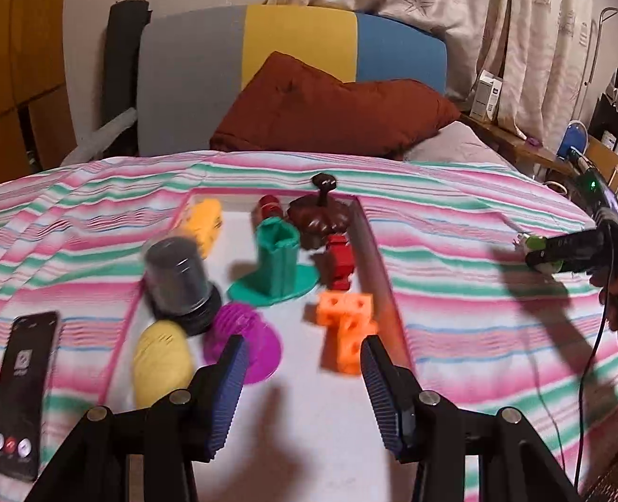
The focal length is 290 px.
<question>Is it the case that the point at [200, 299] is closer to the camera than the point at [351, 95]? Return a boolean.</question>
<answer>True</answer>
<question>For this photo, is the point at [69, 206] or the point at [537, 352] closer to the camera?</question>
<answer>point at [537, 352]</answer>
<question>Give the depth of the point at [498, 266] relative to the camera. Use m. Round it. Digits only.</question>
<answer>0.31</answer>
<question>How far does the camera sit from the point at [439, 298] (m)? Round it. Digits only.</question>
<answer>0.25</answer>
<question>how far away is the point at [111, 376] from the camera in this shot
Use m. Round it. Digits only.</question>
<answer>0.14</answer>
